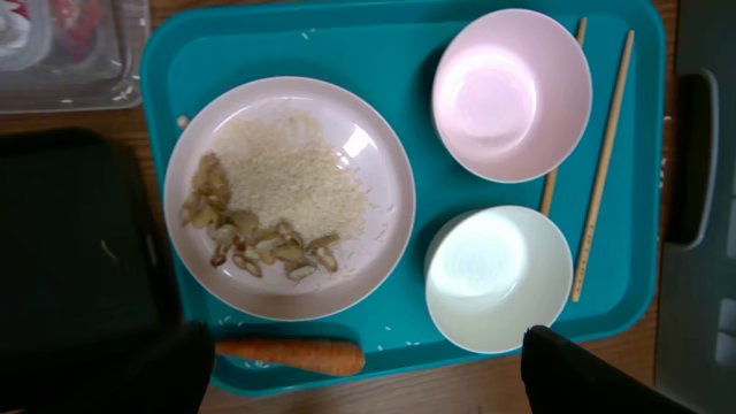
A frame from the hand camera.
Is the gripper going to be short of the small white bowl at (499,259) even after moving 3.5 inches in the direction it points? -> yes
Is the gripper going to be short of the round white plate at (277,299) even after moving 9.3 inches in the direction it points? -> no
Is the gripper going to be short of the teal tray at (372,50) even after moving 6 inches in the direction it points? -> yes
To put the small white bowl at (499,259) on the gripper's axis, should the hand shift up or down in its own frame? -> down
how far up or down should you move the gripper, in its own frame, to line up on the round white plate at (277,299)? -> 13 centimetres down
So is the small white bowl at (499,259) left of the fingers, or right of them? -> right
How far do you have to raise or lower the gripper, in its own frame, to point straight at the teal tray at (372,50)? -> 6 centimetres up
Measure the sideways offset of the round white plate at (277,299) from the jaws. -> 7 centimetres to the left
